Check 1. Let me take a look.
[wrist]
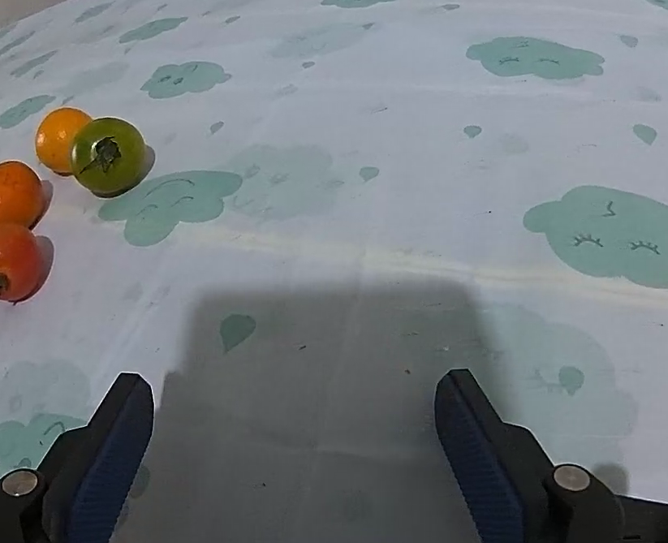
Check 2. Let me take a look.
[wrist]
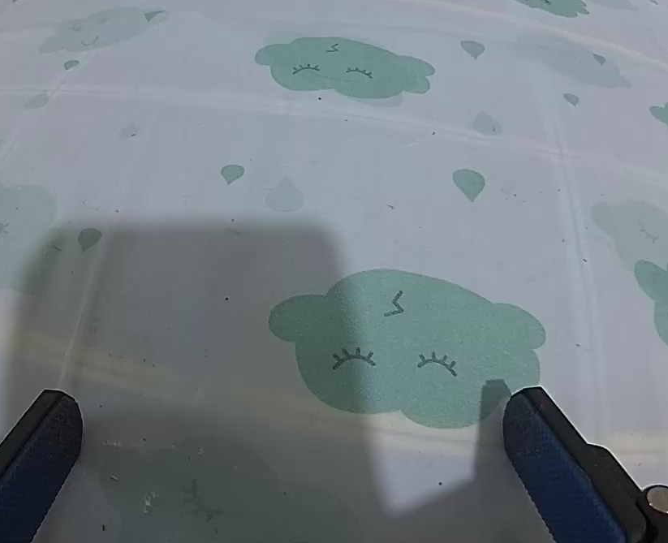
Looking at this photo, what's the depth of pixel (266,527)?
3.8 in.
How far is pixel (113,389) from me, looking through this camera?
The camera is 4.4 in from pixel (113,389).
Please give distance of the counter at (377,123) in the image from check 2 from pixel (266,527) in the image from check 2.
The distance is about 5.3 in.
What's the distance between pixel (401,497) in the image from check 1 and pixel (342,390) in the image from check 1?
About 1.4 in.
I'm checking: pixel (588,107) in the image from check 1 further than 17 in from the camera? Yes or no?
no
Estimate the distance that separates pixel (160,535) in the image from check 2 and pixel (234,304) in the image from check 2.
Estimated: 2.4 in.
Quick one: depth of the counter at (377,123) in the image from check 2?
It's about 6.8 in away.
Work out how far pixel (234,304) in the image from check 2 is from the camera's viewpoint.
Around 5.0 in.
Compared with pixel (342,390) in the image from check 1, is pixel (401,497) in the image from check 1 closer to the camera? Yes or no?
yes
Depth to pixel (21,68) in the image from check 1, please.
It's 16.6 in away.
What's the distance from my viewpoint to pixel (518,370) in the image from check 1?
I'd estimate 5.0 in.
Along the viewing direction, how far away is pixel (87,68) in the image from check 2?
Pixel (87,68) in the image from check 2 sits about 7.4 in away.
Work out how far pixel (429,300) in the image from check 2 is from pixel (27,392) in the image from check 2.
That's roughly 4.3 in.
